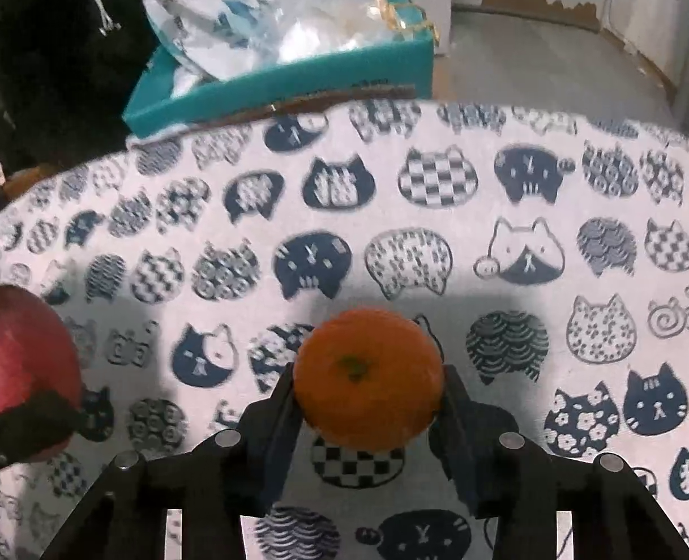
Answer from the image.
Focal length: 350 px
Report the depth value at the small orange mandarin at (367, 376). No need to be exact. 9 cm.
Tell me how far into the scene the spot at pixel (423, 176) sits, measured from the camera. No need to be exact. Around 17 cm.
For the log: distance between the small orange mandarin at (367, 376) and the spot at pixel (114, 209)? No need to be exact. 22 cm or so.
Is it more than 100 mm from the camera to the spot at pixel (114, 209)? Yes.
